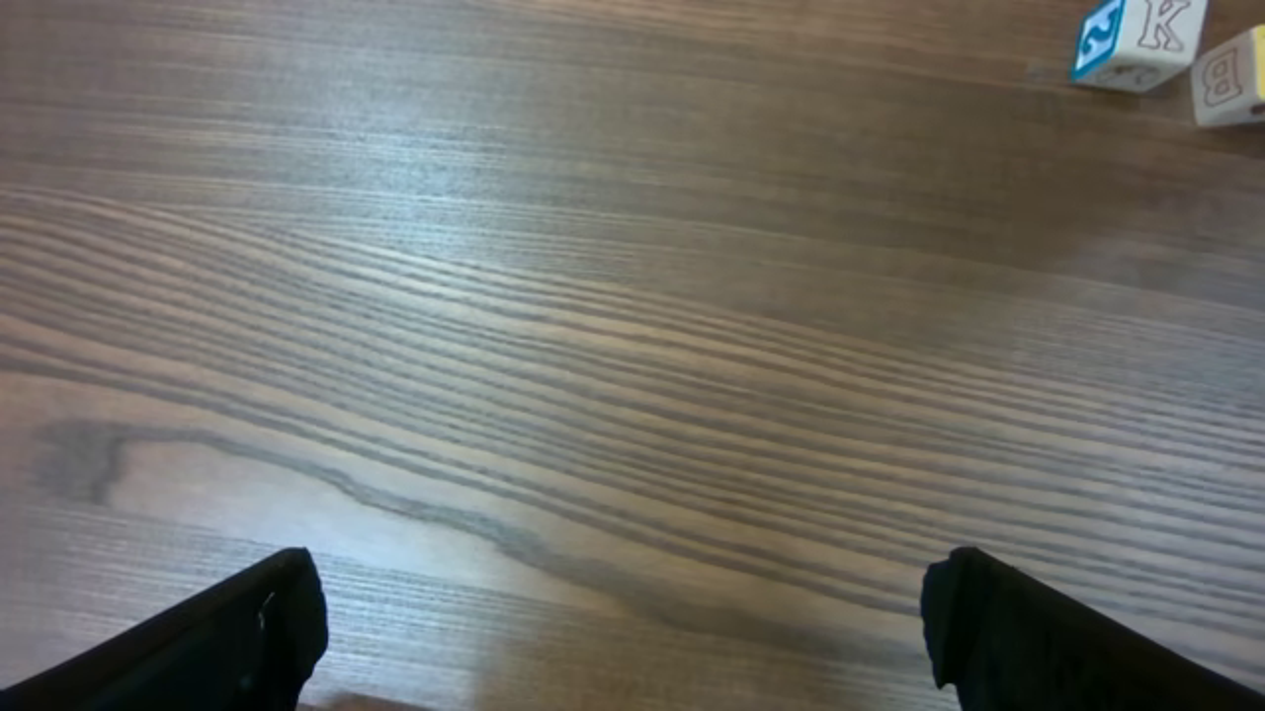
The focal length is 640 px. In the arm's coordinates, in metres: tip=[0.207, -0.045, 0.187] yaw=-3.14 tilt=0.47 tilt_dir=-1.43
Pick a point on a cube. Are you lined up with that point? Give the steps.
Cube: pixel (1139, 32)
Going straight down, the gripper lands at: (661, 435)
Gap right in the image ≈ 0.187 m
Gap up in the image ≈ 0.166 m
Image right, in the arm's axes = (cos(yaw), sin(yaw)) = (cos(-3.14), sin(-3.14)) = (-1.000, -0.002)
Image up, in the arm's axes = (-sin(yaw), cos(yaw)) = (0.002, -1.000)
Move = gap right × image right + gap up × image up = 0.187 × (-1.000, -0.002) + 0.166 × (0.002, -1.000) = (-0.187, -0.166) m
Goal = tip + move = (0.207, -0.045) + (-0.187, -0.166) = (0.020, -0.211) m
Distance to move = √((-0.187)² + (-0.166)²) = 0.250 m
Lined up (within 0.02 m)? 0.250 ≥ 0.02, so no
